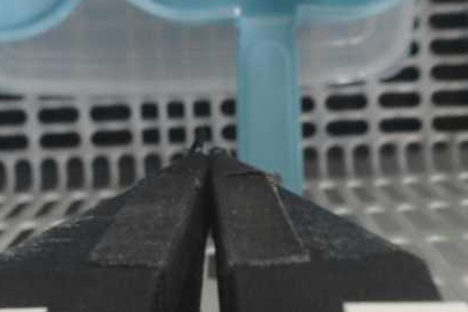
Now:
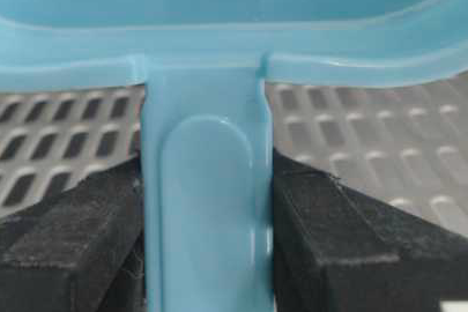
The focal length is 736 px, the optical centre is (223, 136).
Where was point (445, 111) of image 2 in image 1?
[464, 203]
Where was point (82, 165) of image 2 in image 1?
hidden
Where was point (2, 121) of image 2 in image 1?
[17, 215]
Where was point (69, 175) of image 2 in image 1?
hidden
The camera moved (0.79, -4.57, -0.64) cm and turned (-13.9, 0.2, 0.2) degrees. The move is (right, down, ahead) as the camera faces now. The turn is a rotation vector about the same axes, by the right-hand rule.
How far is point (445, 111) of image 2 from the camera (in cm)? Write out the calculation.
Same point in image 1: (464, 203)
Lens distortion: small
With the camera's turn undone = (464, 203) rotated by (13.9, -0.2, -0.2) degrees = (463, 23)
Parallax in y = 23 - 111 = -88 px
Pixels from centre = 23 - 136 = -113 px
Depth = (focal length × move down - pixels from centre × move ahead) / parallax = (736 × (-4.57) - (-113) × (-0.64)) / (-88) = (-3363.52 - 72.32) / (-88) = -3435.84 / (-88) = 39.0 cm
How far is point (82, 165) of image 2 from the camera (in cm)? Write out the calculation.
Same point in image 1: hidden, so can't triangulate
Depth by eye ≈ 36.0 cm
